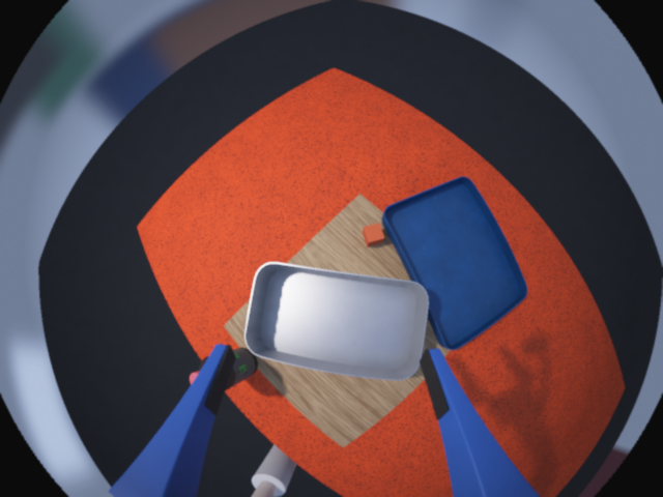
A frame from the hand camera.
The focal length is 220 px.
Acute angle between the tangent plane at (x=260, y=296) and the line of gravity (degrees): 1 deg
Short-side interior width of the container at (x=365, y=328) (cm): 17.6 centimetres
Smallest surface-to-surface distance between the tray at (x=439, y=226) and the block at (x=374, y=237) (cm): 1.5 centimetres
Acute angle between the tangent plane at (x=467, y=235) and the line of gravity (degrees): 90 deg
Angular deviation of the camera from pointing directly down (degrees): 16 deg
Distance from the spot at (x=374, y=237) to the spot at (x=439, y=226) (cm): 16.7 centimetres
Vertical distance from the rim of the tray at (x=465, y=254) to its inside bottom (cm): 3.0 centimetres
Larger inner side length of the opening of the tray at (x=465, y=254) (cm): 33.2 centimetres
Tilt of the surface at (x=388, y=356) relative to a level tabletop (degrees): 0 deg
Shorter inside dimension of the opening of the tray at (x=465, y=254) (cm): 25.7 centimetres
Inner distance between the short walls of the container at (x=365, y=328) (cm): 31.8 centimetres
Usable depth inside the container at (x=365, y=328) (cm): 7.3 centimetres
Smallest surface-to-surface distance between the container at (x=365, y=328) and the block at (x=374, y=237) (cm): 7.2 centimetres
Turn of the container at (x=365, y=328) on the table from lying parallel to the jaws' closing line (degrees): 8 deg
